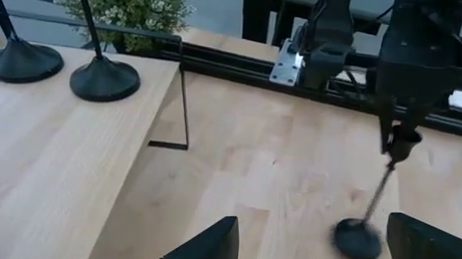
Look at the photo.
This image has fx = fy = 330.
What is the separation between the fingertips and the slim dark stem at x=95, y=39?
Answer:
31.6 centimeters
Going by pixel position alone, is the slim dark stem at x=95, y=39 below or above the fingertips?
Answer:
above
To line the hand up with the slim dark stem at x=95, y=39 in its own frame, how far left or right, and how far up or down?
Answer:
left: 19.2 centimeters and up: 6.7 centimeters
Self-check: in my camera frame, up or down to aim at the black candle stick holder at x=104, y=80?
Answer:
up
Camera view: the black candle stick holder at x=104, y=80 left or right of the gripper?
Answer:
left
